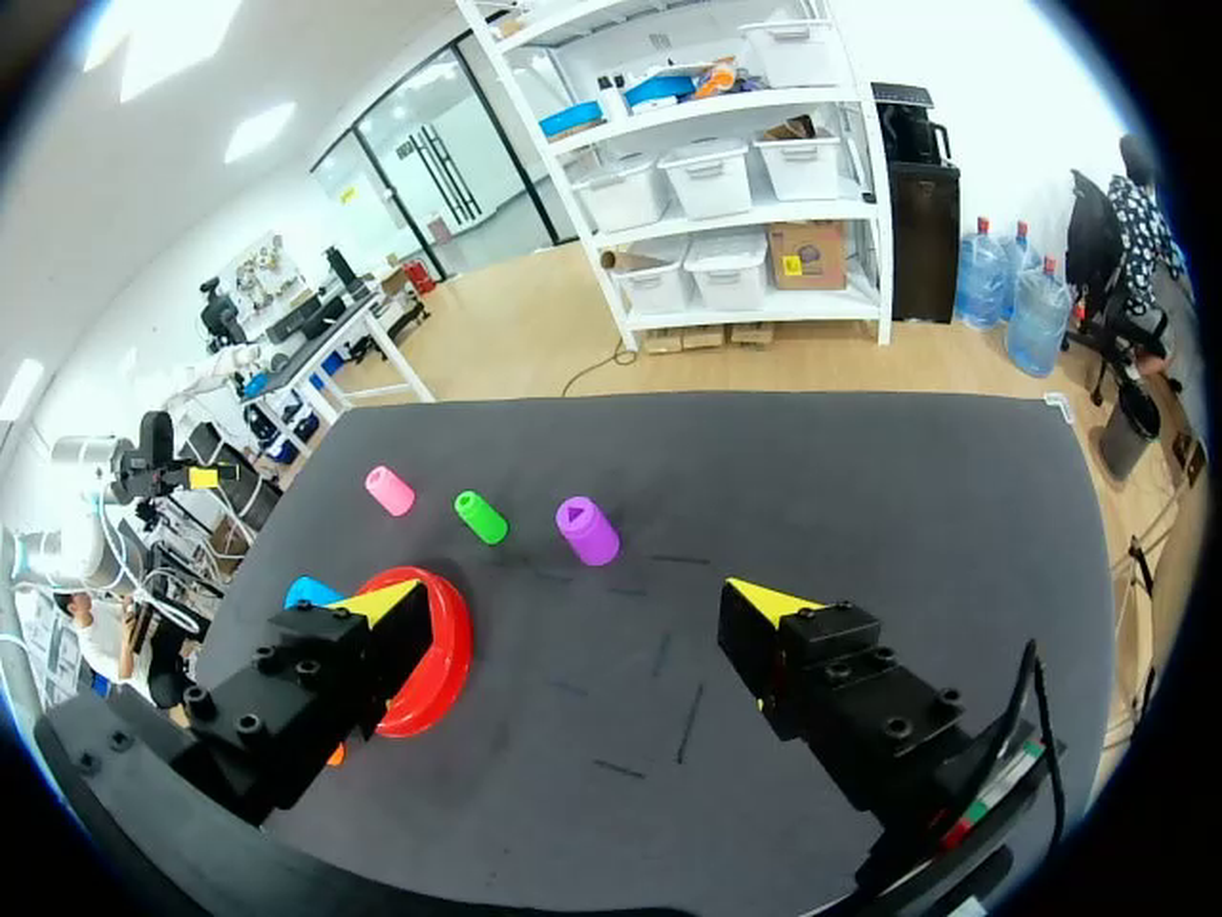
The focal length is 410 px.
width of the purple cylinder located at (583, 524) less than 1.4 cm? No.
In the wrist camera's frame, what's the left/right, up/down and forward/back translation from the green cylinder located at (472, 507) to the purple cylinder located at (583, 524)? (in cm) Right by 9.9 cm; down by 0.2 cm; back by 6.2 cm.
